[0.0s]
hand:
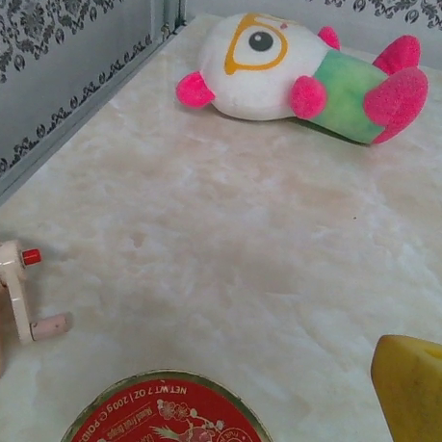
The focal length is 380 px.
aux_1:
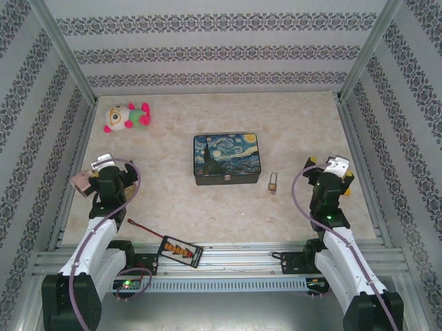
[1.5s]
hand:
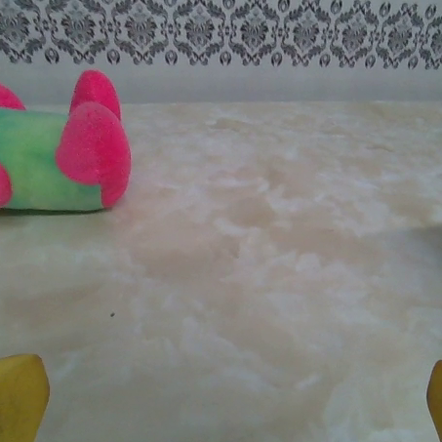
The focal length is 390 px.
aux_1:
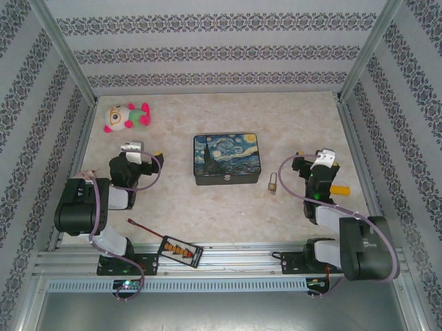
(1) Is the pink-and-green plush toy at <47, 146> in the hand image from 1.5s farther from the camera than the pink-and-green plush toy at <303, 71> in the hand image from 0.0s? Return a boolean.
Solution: False
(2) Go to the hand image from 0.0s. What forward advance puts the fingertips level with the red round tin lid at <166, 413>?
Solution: About 4.2 centimeters.
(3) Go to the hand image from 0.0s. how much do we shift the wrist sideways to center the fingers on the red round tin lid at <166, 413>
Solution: 0.8 centimeters to the left.
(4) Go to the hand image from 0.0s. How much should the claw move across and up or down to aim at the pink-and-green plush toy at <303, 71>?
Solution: 9.8 centimeters to the right, 4.1 centimeters up.
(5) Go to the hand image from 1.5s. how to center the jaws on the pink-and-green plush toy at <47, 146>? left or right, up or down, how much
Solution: 11.1 centimeters to the left, 2.2 centimeters up.
